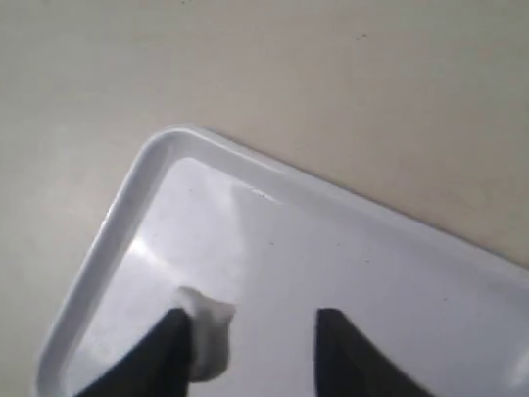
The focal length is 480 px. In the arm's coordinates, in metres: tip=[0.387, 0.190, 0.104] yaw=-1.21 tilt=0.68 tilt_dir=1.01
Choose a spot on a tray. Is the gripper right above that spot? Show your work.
Tray: at (385, 295)
Where the gripper would land: (361, 323)
Offset right in the picture ≈ 0.013 m
Offset up in the picture ≈ 0.013 m
Picture right, in the arm's axes = (cos(yaw), sin(yaw)) = (cos(-1.21), sin(-1.21)) = (0.353, -0.936)
Picture up, in the arm's axes = (-sin(yaw), cos(yaw)) = (0.936, 0.353)
Move = offset right × picture right + offset up × picture up = 0.013 × (0.353, -0.936) + 0.013 × (0.936, 0.353) = (0.017, -0.008) m
Goal = tip + move = (0.387, 0.190) + (0.017, -0.008) = (0.404, 0.182) m
Length of the move = √(0.017² + (-0.008)²) = 0.019 m
Lined up (within 0.02 m)? 0.019 < 0.02, so yes
